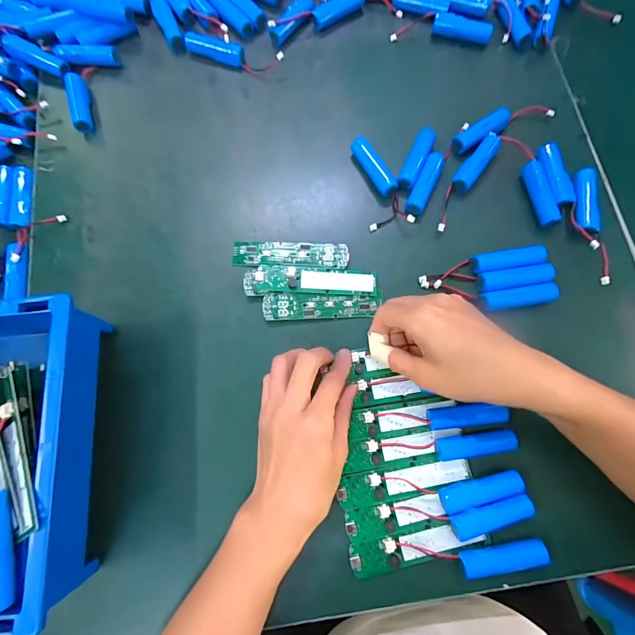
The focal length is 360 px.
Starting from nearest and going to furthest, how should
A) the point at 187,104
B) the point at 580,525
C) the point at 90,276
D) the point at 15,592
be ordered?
the point at 15,592, the point at 580,525, the point at 90,276, the point at 187,104

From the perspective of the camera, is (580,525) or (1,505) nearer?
(1,505)

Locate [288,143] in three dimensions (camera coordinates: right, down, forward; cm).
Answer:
(-3.1, -19.1, 39.2)

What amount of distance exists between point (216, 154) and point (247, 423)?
0.950 ft

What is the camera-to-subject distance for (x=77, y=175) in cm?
38.1

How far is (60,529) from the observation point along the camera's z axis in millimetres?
237

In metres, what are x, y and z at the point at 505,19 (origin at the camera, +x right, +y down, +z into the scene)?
(0.219, -0.347, 0.415)

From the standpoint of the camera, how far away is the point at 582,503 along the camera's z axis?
29.0 cm

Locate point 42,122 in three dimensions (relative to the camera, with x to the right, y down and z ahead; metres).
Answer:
(-0.302, -0.215, 0.391)

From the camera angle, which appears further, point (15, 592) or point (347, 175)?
point (347, 175)

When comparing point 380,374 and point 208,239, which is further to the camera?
point 208,239

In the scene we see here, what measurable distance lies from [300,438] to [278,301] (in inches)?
5.18

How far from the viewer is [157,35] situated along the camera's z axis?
0.419 m

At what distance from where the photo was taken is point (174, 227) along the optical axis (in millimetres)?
374

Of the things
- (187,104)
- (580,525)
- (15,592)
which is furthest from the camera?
(187,104)

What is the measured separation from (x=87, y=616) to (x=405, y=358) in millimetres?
353

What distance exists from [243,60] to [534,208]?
361 millimetres

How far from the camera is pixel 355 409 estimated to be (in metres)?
0.319

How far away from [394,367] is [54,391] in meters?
0.253

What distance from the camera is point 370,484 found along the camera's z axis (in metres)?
0.304

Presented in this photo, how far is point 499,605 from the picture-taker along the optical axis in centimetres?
36.0

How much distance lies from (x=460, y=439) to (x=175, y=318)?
282mm

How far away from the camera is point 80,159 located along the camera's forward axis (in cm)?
38.5
